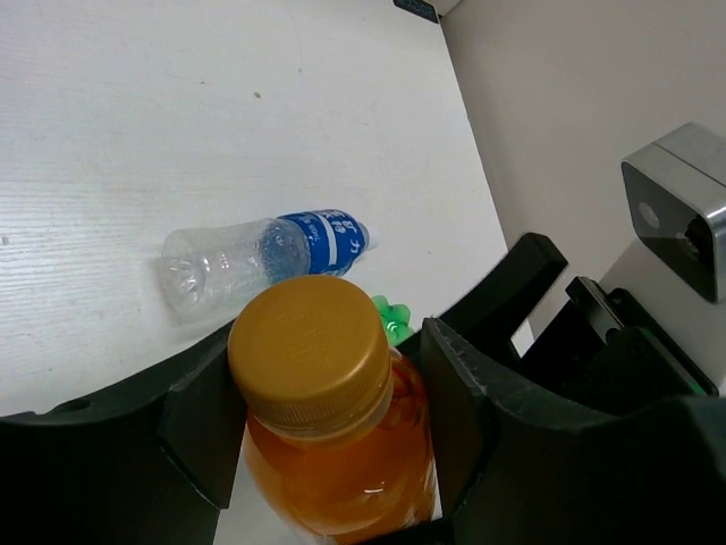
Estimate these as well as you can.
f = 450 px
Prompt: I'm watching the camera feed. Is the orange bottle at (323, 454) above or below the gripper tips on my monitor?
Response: below

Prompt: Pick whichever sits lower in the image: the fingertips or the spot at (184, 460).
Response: the spot at (184, 460)

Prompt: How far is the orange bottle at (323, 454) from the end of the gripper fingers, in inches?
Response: 1.6 in

